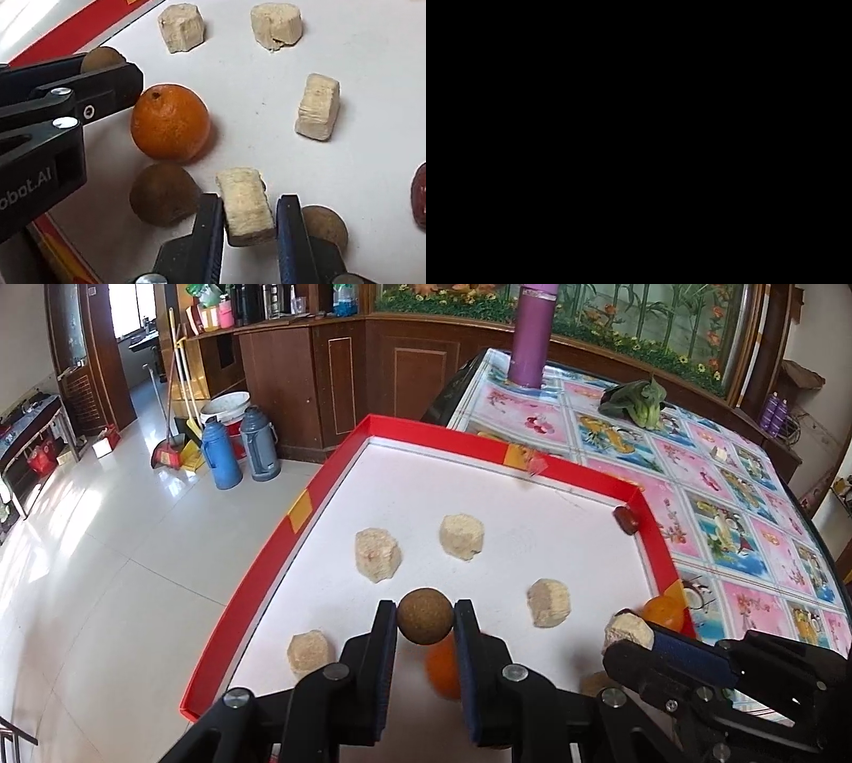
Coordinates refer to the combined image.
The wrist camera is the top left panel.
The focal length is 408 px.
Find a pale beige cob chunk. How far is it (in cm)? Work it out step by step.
Position in the image: (245, 206)
Edges: (237, 167), (254, 244)
Size in the image = √((254 − 237)² + (244 − 167)²) = 79 px
True size ≈ 2.4 cm
Depth = focal length × true size / size in the image = 408 × 2.4 / 79 = 12.4 cm
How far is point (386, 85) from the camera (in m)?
0.196
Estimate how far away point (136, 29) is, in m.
0.260
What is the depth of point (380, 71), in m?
0.204
